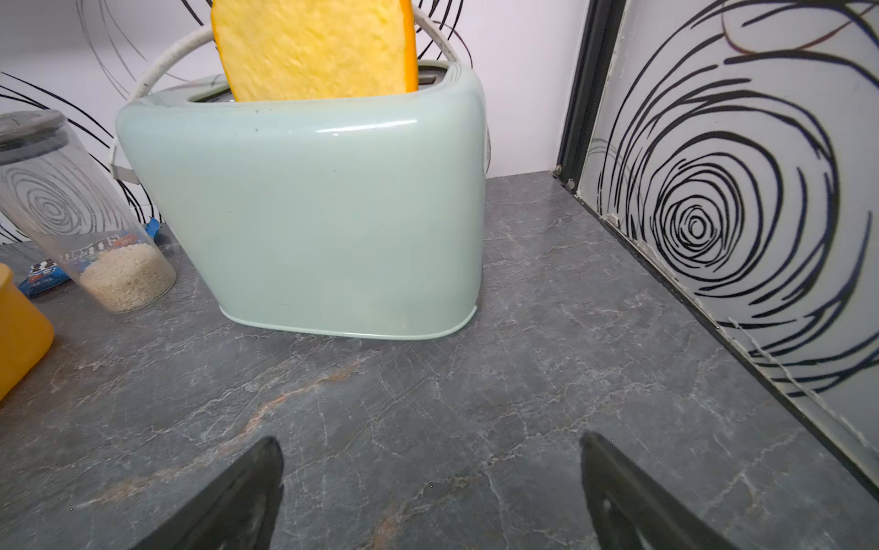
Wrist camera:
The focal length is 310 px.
Looking at the mint toaster and the jar at (117, 255), the one closer to the robot's fingers is the mint toaster.
